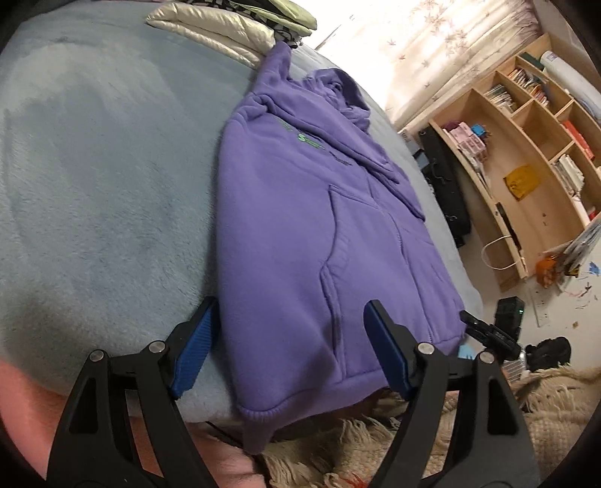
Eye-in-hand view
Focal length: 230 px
the surface at <262, 157> to the surface at <157, 96> dist (inches) ... 5
the surface at <307, 288> to the surface at <241, 129> dist (inches) ... 6
the surface at <299, 323> to the surface at <165, 179> dist (inches) ... 5
estimated depth of the surface at <241, 129> (inches) ... 8
the surface at <307, 288> observed depth (inches) ... 6
nearer item, the surface at <157, 96> vs the surface at <299, 323> ... surface at <299, 323>
the surface at <337, 47> depth value (inches) ... 46
